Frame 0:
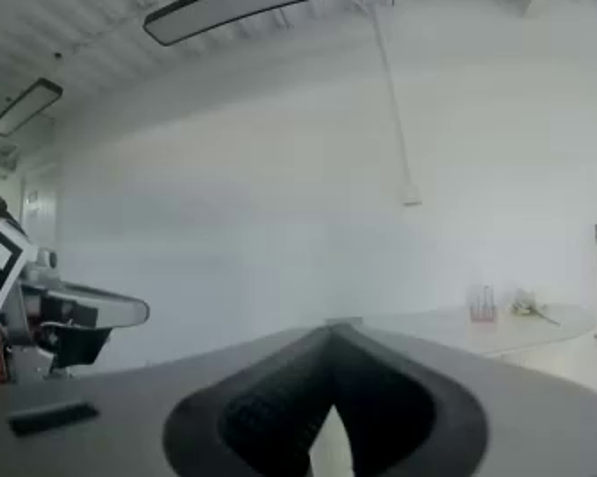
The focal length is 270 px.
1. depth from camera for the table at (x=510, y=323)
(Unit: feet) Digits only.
2.7
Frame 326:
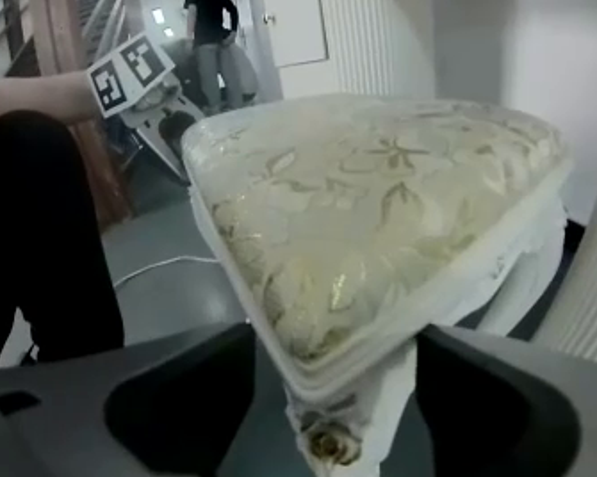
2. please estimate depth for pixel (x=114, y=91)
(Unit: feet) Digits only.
0.8
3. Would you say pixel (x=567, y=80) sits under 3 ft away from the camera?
Yes.
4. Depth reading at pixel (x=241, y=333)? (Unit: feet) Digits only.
0.3
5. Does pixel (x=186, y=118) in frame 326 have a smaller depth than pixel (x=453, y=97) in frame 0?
Yes.
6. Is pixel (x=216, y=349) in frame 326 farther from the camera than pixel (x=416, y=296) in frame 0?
No.
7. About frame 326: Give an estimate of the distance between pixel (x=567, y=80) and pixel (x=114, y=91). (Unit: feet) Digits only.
3.1
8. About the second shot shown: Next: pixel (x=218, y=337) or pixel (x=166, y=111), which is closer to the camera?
pixel (x=218, y=337)
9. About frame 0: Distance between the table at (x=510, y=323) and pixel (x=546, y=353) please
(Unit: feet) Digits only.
0.6
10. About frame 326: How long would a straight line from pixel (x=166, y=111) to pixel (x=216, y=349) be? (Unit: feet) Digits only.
1.1
